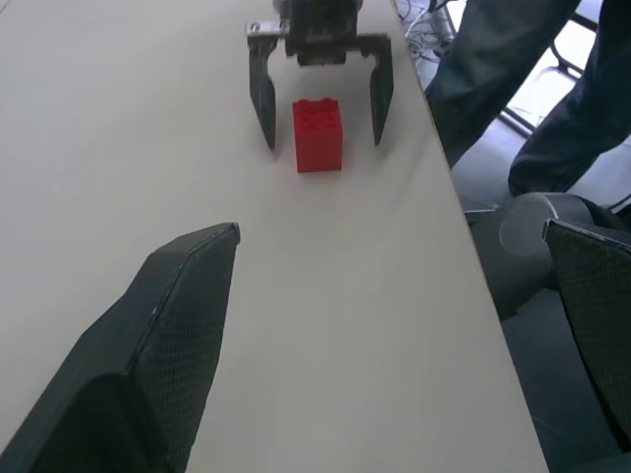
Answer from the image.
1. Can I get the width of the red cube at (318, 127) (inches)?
The red cube at (318, 127) has a width of 1.2 in.
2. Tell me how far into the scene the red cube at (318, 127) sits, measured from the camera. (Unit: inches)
The range from the camera to the red cube at (318, 127) is 11.4 in.
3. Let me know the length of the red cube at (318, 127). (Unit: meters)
Measured along its longest side, the red cube at (318, 127) is about 0.047 m.
